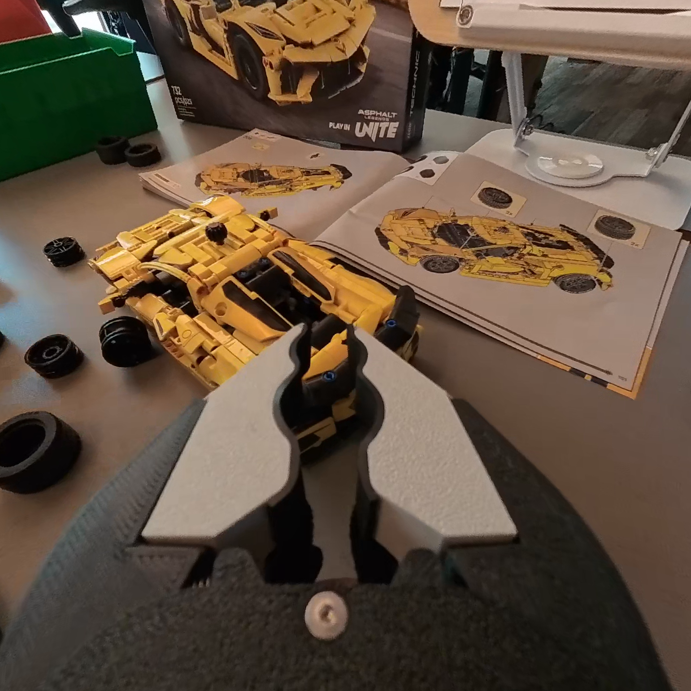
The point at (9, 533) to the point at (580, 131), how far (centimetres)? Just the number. 278.3
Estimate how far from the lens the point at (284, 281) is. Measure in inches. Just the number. 8.6
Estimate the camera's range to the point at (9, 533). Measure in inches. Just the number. 7.1
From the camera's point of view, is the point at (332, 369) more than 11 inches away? nope
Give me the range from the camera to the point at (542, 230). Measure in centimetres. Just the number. 33.0
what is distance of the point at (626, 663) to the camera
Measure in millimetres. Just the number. 47
